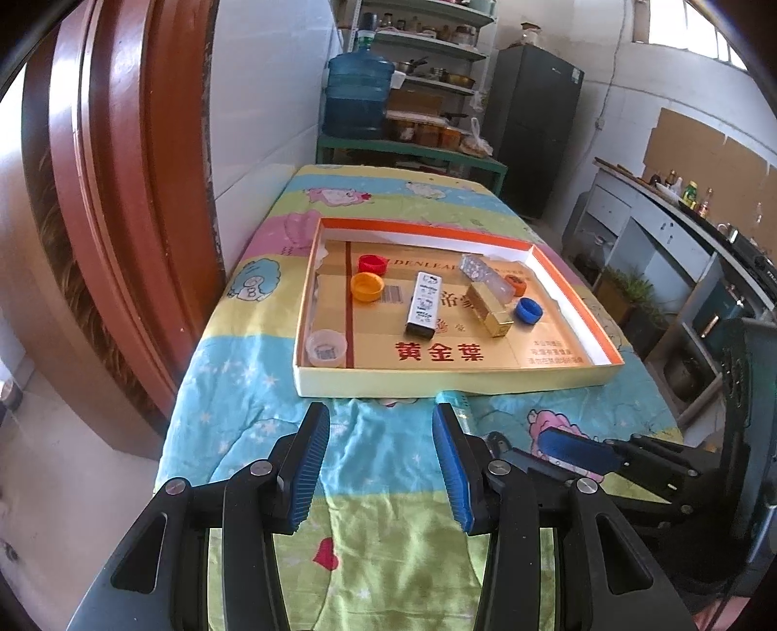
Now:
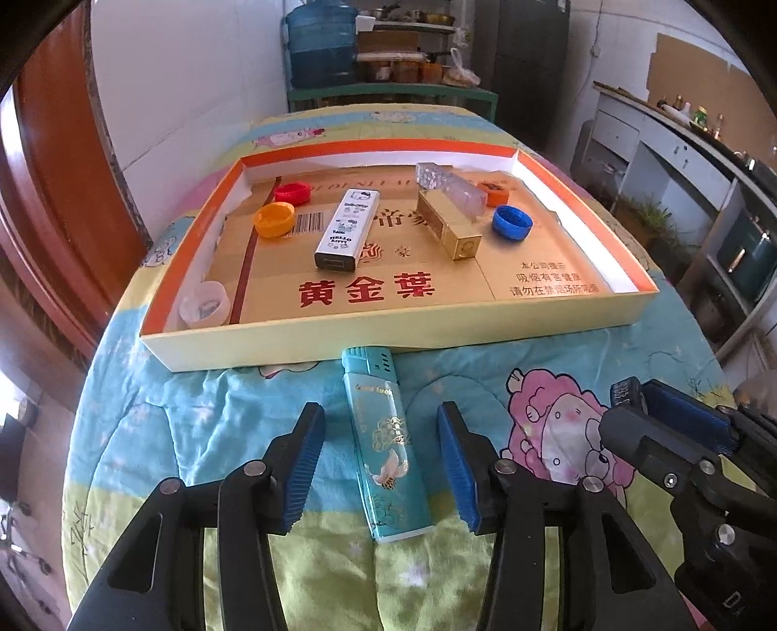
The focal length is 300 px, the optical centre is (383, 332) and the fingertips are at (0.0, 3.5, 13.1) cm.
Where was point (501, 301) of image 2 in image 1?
[524, 368]
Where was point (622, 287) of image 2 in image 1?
[599, 360]
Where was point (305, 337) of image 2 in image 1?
[413, 382]
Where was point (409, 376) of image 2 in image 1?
[475, 410]
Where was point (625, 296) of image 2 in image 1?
[601, 367]
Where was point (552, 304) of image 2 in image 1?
[555, 371]
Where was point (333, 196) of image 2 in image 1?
[403, 272]
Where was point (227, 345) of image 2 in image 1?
[358, 382]
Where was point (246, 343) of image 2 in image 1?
[374, 382]
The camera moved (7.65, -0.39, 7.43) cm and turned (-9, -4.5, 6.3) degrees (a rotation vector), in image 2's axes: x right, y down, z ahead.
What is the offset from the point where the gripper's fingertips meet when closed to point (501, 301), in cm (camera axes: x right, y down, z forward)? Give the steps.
Match in image 1: (524, 368)
Lens distortion: too large to triangulate
Estimated depth ≈ 12.0 cm
Right of the camera ≈ 5.0 cm
Down from the camera ≈ -1.3 cm
From the fingertips = (right, down, depth) − fingertips = (5.0, -1.3, 12.0) − (0.0, 3.5, 13.1) = (5.0, -4.8, -1.1) cm
Would the fingertips close on that exact spot? no
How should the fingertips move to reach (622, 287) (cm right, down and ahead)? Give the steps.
Match in image 1: (599, 360)
Lens distortion: too large to triangulate
Estimated depth ≈ 16.5 cm
Right of the camera ≈ 17.4 cm
Down from the camera ≈ -3.3 cm
From the fingertips = (right, down, depth) − fingertips = (17.4, -3.3, 16.5) − (0.0, 3.5, 13.1) = (17.4, -6.8, 3.4) cm
Would the fingertips close on that exact spot? no
